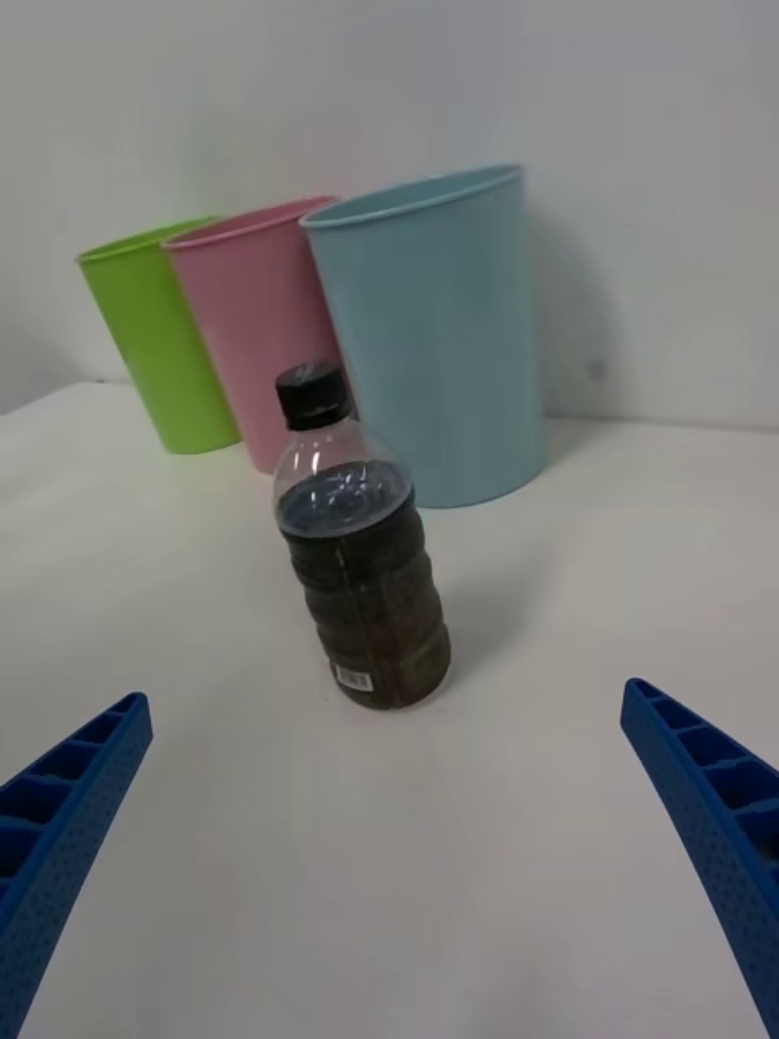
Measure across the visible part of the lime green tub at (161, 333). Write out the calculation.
Actual size ≈ 26.5 cm
Opposite edges: (145, 233), (185, 455)
Size in the image = sqrt((185 - 145)^2 + (455 - 233)^2) = 226 px
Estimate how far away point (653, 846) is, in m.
0.259
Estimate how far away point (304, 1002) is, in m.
0.240
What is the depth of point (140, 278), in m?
0.626
